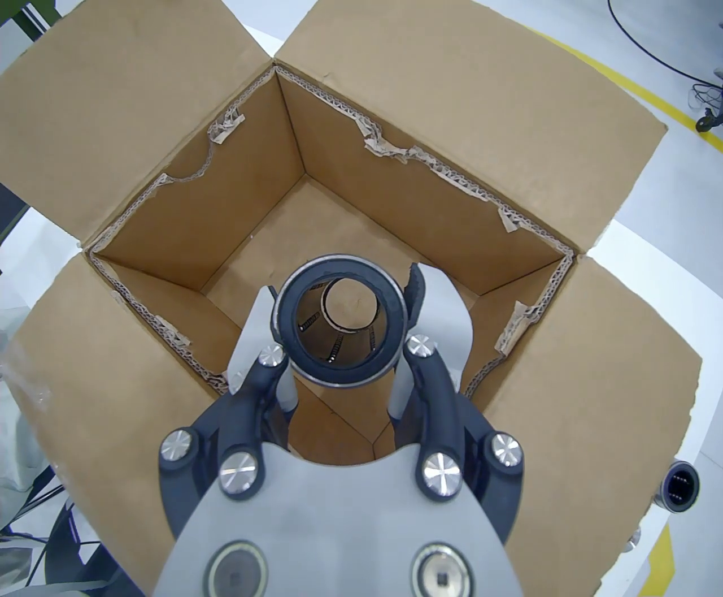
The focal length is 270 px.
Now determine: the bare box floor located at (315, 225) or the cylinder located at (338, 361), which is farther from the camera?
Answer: bare box floor
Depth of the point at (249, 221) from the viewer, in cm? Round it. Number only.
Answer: 35
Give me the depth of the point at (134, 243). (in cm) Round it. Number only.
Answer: 23
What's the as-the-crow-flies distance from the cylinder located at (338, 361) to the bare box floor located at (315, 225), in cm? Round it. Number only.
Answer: 29
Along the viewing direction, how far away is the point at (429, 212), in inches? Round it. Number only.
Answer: 10
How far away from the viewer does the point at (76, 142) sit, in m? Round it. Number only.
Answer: 0.19
